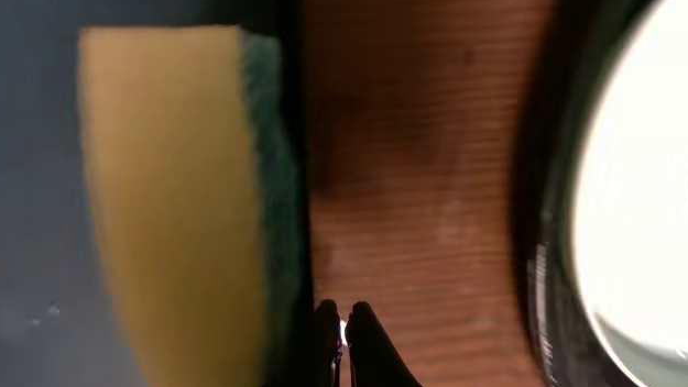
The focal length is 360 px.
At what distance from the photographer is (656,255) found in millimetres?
144

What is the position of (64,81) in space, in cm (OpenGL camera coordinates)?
(-8.8, 3.5, -11.1)

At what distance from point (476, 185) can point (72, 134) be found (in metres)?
0.139

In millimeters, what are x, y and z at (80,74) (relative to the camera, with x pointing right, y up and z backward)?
(-83, 37, -111)

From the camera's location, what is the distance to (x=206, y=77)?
114 mm

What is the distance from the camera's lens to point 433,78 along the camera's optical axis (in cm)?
12.4

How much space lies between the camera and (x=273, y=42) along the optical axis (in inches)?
4.54

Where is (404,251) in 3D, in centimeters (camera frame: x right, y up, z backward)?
(2.3, -2.2, -13.6)

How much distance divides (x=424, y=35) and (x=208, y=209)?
0.309 ft

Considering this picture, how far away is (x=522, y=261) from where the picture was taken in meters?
0.141

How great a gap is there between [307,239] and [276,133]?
1.55 inches

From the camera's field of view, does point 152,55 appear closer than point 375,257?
Yes

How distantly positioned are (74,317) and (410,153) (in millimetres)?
135

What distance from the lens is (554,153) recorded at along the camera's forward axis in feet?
0.421

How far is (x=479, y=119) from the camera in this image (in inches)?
5.05

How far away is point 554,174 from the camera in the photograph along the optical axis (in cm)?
12.9

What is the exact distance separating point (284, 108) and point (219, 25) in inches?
1.26

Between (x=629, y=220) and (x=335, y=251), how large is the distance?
11.5 cm

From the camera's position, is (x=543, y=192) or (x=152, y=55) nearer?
(x=152, y=55)

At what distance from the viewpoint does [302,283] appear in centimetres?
13.4
